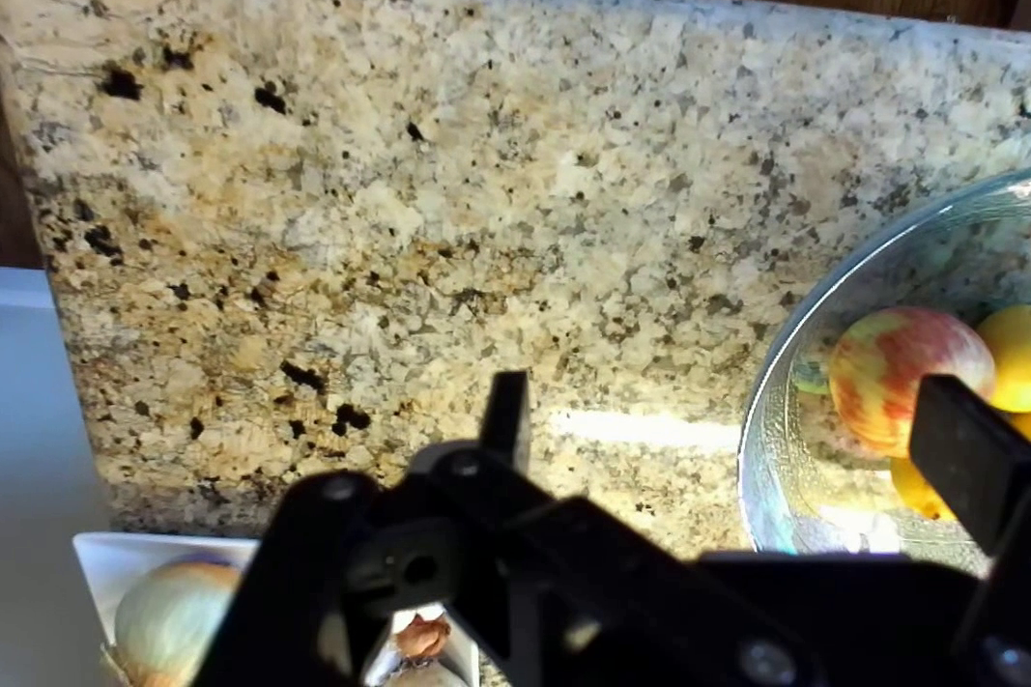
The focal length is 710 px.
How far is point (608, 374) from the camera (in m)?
0.453
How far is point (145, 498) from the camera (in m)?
0.507
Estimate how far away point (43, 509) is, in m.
0.940
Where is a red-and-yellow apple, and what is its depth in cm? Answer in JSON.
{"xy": [881, 369], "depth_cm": 36.4}
